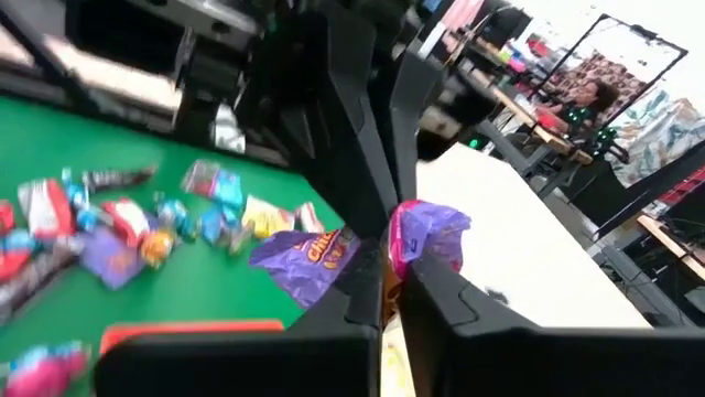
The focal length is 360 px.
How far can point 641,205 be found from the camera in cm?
330.5

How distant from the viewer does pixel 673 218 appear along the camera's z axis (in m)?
2.960

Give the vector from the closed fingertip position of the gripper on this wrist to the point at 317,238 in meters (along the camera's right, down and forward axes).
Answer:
(-0.023, -0.003, 0.023)

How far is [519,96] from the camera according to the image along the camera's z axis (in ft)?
11.142

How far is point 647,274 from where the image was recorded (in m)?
2.707

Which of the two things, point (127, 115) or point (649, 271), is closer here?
point (127, 115)

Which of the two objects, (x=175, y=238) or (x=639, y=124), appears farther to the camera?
(x=639, y=124)

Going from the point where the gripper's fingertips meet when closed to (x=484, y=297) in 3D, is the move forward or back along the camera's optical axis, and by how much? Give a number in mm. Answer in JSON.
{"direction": "back", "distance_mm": 42}

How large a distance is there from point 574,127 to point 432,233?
3931mm

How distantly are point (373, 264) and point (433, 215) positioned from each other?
3.1cm

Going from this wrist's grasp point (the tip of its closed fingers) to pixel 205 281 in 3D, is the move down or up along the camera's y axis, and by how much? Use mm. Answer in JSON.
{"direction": "down", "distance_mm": 80}

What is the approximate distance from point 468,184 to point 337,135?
3.172 feet

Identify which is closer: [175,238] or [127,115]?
[175,238]

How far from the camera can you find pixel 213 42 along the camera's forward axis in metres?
0.132

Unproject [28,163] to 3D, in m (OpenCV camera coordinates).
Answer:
(-0.373, -0.039, 0.410)

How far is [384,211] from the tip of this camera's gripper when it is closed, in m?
0.015

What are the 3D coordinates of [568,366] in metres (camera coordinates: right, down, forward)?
(0.021, 0.016, 0.035)

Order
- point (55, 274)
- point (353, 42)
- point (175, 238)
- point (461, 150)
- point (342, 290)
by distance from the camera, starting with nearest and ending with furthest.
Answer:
point (342, 290) < point (353, 42) < point (55, 274) < point (175, 238) < point (461, 150)

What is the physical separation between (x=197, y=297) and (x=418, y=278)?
1.256 ft

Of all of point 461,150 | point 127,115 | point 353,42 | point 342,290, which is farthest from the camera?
point 461,150

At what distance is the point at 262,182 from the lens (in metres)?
0.599

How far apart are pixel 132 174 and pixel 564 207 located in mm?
3978

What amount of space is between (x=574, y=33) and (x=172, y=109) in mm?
4331

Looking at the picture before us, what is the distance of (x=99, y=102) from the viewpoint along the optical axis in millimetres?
506

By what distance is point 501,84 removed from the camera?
3.431 m

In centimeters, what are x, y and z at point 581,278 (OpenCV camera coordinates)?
(61.2, 21.5, 94.5)

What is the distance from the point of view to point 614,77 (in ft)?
11.234
